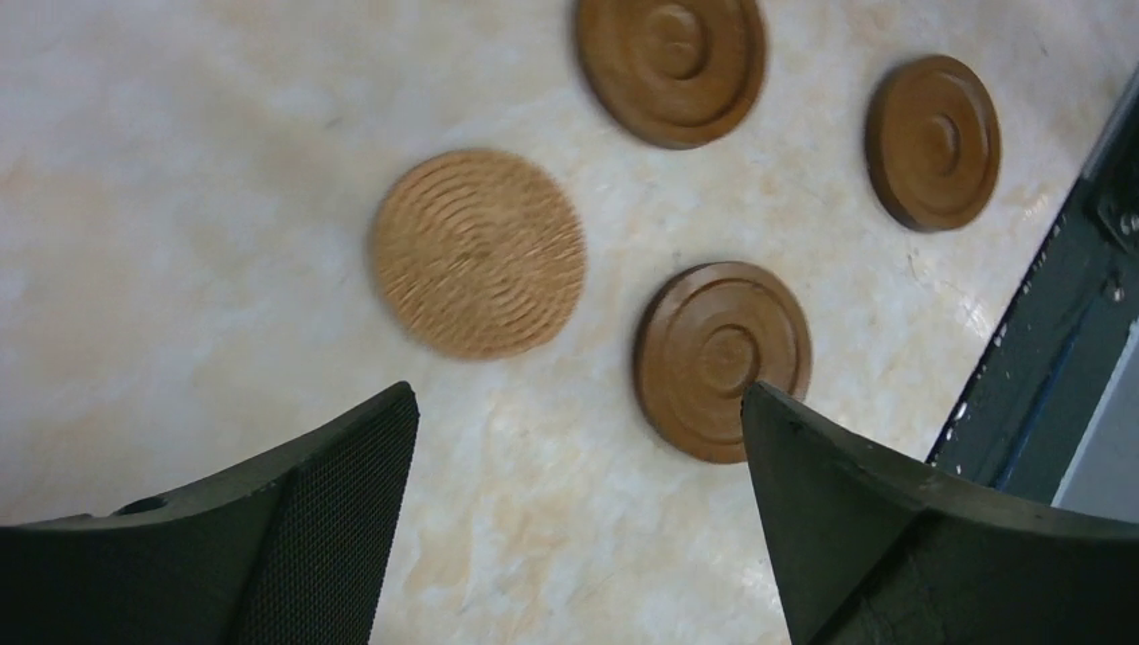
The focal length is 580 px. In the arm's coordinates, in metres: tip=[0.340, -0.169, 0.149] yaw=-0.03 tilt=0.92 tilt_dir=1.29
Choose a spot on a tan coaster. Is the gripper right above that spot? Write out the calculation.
Tan coaster: pixel (480, 251)
Going straight down, the gripper lands at: (491, 365)
Error right in the image ~ -0.007 m
Error up in the image ~ 0.053 m
Image right, in the arm's axes = (cos(yaw), sin(yaw)) = (cos(-0.03), sin(-0.03)) = (1.000, -0.030)
Image up, in the arm's axes = (-sin(yaw), cos(yaw)) = (0.030, 1.000)
Move = error right * image right + error up * image up = -0.007 * (1.000, -0.030) + 0.053 * (0.030, 1.000) = (-0.005, 0.053) m
Target = tip + move = (0.340, -0.169) + (-0.005, 0.053) = (0.335, -0.116) m
Length of the move = sqrt((-0.005)**2 + 0.053**2) = 0.053 m
Lined up (within 0.02 m)? 0.053 >= 0.02, so no
